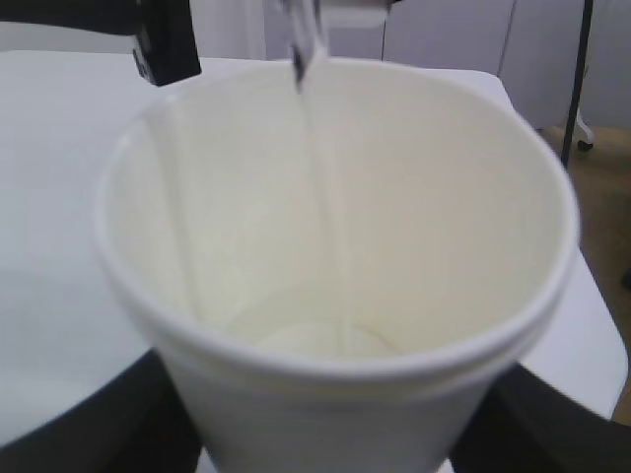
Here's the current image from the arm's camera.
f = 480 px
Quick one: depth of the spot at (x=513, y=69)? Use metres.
1.391 metres

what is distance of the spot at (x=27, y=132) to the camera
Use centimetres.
34.4 centimetres

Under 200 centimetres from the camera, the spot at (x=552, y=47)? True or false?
true

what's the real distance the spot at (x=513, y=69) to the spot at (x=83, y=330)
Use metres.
1.444 metres

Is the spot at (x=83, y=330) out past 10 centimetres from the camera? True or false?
true

